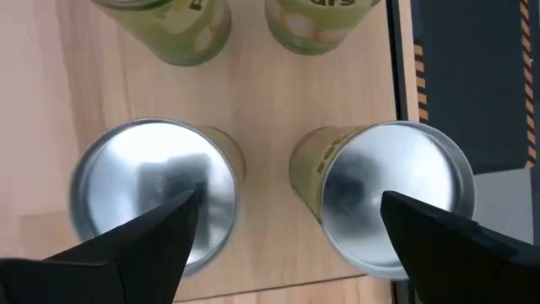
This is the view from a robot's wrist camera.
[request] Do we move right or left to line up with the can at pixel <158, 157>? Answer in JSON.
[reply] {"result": "left"}
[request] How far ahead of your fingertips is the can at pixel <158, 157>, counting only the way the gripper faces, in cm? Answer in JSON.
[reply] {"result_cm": 0.8}
